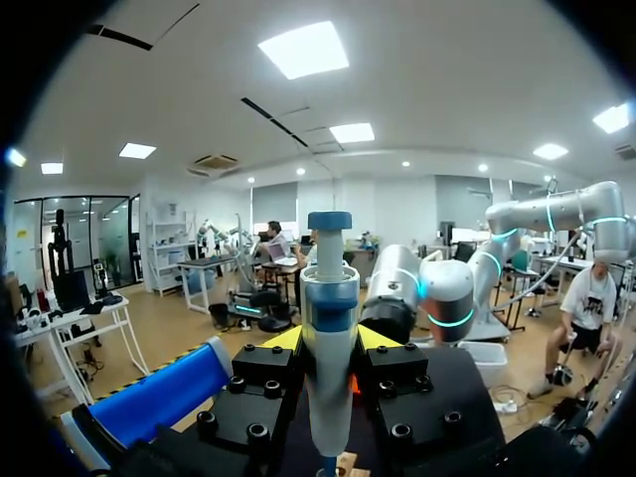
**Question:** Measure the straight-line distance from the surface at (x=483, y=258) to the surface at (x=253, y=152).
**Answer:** about 12.8 feet

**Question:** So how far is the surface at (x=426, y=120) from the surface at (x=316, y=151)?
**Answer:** about 7.0 feet

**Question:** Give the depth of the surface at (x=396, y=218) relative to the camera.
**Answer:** about 16.6 feet

